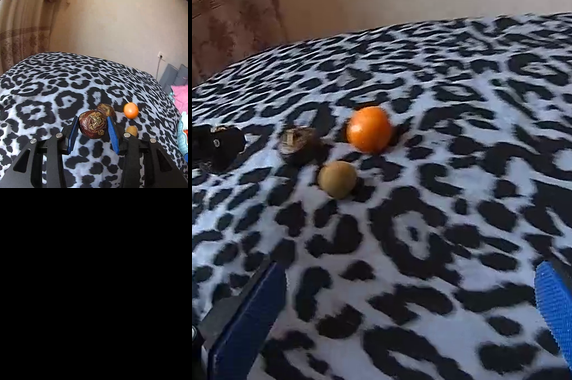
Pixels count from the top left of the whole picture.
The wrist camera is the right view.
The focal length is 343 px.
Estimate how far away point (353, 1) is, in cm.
113.5
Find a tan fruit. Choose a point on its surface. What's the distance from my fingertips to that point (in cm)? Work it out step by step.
Where the fingertips would meet: pixel (409, 265), depth ≈ 12.9 cm
Tan fruit: pixel (336, 179), depth ≈ 24.0 cm
Forward = object depth - fingertip depth = 24.0 - 12.9 = 11.1 cm
Right of the fingertips ≈ -5.1 cm
Down from the fingertips ≈ -3.1 cm
Straight-line distance = √(forward² + right² + down²) = √(11.1² + (-5.1)² + (-3.1)²) = 12.6 cm
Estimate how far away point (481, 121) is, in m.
0.287
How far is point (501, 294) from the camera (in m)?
0.167
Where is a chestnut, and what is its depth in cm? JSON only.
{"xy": [299, 142], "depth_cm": 28.6}
